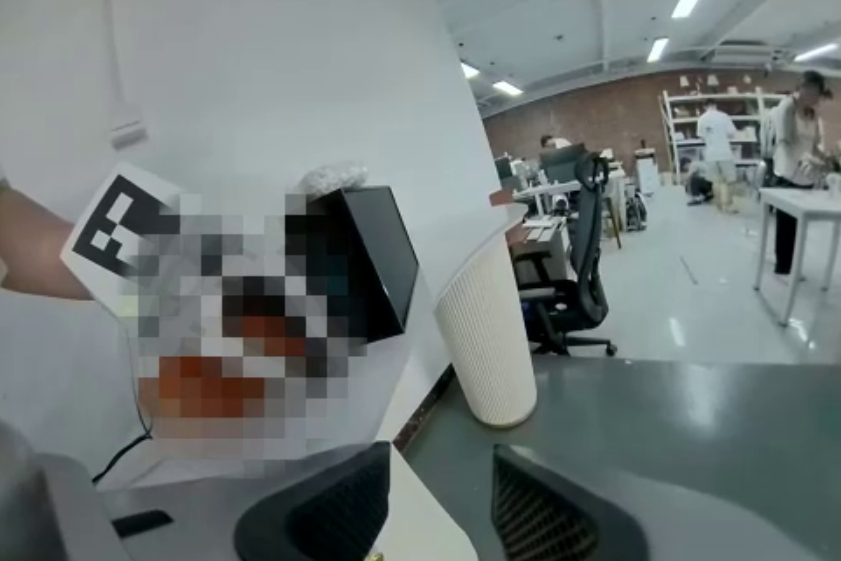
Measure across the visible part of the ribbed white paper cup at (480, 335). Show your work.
Real size ≈ 25.8 cm
Edge pixels: (445, 343), (523, 326)
Apparent size = sqrt((523 - 445)^2 + (343 - 326)^2) = 80 px
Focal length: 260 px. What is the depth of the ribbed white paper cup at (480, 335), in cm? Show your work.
Depth = focal length * real size / apparent size = 260 * 25.8 / 80 = 83.8 cm
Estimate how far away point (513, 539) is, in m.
0.078
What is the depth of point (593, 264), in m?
1.095
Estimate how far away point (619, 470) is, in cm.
69.1
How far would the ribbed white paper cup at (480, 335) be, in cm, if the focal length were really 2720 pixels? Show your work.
Depth = focal length * real size / apparent size = 2720 * 25.8 / 80 = 877.2 cm
